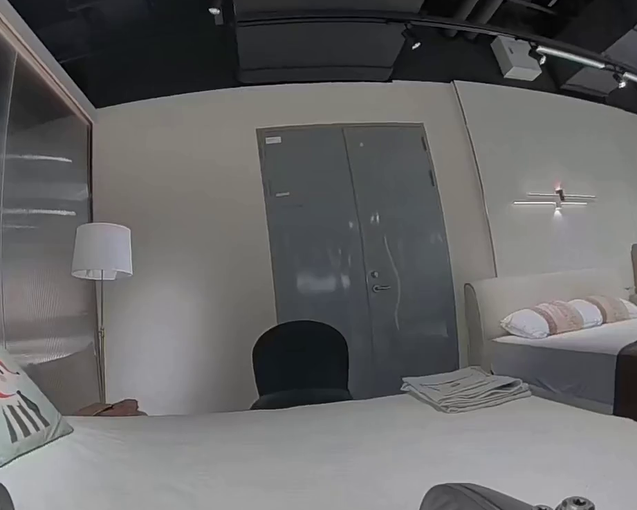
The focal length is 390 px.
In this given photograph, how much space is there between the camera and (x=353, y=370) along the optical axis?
9.378ft

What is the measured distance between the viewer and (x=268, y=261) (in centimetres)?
286.8

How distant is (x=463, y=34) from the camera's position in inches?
140.98

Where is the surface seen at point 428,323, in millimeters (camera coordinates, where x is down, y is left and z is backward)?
(513, -878, -3027)

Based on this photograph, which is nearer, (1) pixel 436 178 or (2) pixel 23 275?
(2) pixel 23 275

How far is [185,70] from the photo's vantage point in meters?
3.04

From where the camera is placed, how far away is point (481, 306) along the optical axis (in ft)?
9.48

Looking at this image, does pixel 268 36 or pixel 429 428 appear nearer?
pixel 429 428

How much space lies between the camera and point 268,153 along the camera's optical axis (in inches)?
118.68

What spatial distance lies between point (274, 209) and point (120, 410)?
1.83 m

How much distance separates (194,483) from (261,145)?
2.73 m

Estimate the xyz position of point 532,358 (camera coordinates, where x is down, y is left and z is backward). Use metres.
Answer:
(0.596, -1.398, -2.264)

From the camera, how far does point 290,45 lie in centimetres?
270.6

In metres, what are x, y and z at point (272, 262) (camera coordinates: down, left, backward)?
(0.054, 0.337, -2.872)

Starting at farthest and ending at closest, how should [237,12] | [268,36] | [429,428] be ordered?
[268,36] > [237,12] > [429,428]

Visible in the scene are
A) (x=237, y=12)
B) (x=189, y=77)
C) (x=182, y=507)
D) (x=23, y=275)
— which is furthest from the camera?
(x=189, y=77)

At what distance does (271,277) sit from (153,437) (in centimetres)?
196.9

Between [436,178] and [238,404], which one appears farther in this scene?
[436,178]

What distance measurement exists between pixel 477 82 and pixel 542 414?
351.6 centimetres

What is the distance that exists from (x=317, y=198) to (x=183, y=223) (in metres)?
1.03

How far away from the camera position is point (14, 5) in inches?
88.08

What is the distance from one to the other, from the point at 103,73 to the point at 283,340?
9.354ft

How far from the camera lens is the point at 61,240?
7.055ft
